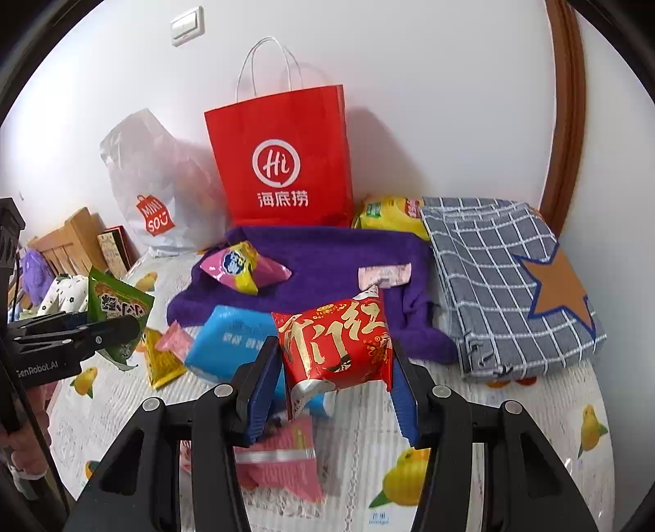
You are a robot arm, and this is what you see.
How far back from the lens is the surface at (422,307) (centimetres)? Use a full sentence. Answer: The surface at (422,307) has a depth from the camera of 27.8 cm.
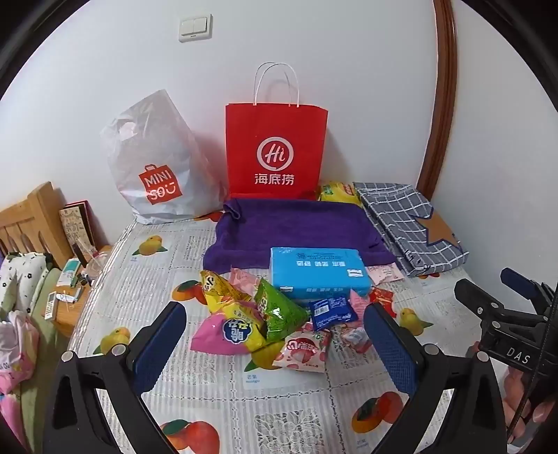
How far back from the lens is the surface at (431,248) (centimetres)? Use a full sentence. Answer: The surface at (431,248) has a depth from the camera of 44.1 cm.
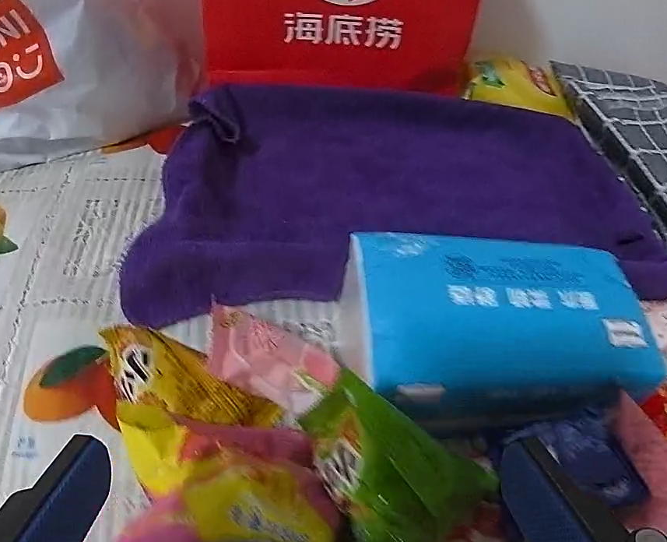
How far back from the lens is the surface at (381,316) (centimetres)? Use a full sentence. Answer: The surface at (381,316) has a depth from the camera of 19.2 cm.
